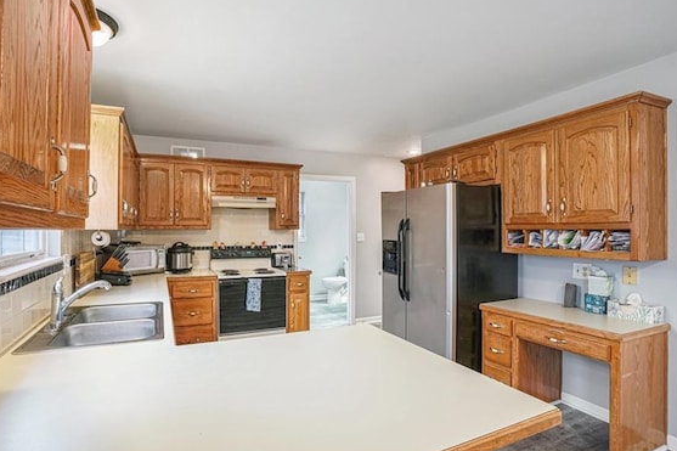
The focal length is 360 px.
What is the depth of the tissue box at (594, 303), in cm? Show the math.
Endpoints: (583, 302), (607, 306)
Actual size ≈ 16.7 cm
Size in the image = √((607 − 583)² + (306 − 302)²) = 24 px
Distance = focal length × actual size / size in the image = 360 × 16.7 / 24 = 250.5 cm
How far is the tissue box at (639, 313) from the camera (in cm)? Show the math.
Endpoints: (607, 308), (664, 316)
Actual size ≈ 36.8 cm
Size in the image = √((664 − 607)² + (316 − 308)²) = 58 px
Distance = focal length × actual size / size in the image = 360 × 36.8 / 58 = 228.4 cm
